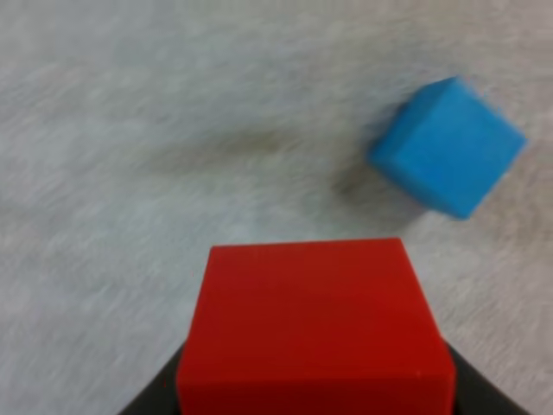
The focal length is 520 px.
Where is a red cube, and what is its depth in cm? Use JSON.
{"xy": [316, 325], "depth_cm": 9.0}
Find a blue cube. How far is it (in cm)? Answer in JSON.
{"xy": [447, 148], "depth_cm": 19.8}
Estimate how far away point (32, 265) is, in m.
0.23
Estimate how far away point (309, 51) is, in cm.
22.1
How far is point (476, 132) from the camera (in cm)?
19.8
